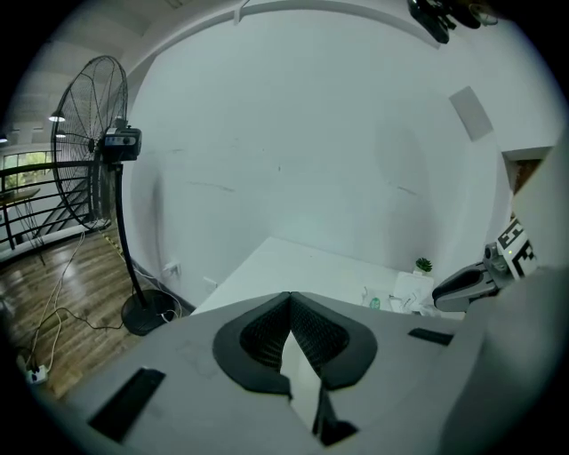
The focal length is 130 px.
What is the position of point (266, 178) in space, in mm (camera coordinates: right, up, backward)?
(-76, 179, -464)

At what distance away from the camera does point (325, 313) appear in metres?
0.065

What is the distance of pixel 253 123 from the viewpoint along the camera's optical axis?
16.68 inches

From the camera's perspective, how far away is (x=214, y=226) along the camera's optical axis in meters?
0.546

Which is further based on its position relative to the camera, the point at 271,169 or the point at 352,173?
the point at 271,169

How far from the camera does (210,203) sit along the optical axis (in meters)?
0.527

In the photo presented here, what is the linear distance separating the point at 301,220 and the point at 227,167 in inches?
14.20

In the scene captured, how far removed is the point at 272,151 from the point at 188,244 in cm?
60.6

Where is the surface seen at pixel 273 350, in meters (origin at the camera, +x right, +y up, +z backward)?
(-0.009, -0.079, -0.068)

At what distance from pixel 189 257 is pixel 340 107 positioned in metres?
0.953

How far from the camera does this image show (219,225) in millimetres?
541

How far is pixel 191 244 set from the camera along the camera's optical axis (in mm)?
600

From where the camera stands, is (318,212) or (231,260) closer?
(318,212)

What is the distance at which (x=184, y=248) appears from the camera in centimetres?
61.8

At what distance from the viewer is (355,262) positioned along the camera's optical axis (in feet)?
1.431

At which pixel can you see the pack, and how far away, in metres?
(400, 299), 0.189 metres

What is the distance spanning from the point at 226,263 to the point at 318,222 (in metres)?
0.447

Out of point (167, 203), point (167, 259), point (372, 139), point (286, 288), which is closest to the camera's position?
point (286, 288)
